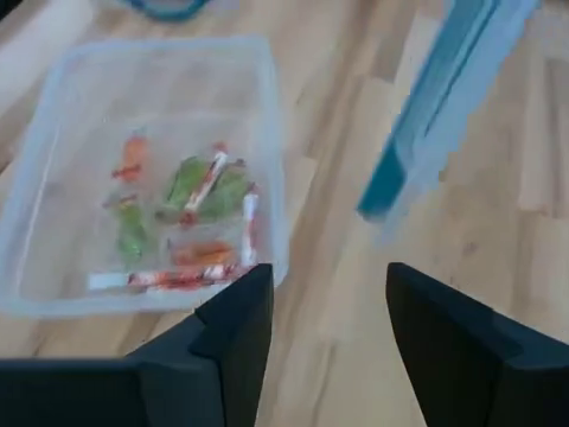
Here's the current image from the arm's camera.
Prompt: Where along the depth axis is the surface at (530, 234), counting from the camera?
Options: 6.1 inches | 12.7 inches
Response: 12.7 inches

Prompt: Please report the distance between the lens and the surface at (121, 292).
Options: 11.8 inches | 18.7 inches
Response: 11.8 inches

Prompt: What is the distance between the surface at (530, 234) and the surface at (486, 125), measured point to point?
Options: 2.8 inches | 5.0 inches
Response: 5.0 inches

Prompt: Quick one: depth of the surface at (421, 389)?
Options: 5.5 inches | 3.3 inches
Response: 3.3 inches

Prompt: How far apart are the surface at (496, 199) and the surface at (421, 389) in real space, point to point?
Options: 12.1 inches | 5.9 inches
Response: 12.1 inches

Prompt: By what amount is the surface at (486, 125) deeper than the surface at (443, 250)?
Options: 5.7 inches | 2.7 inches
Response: 2.7 inches

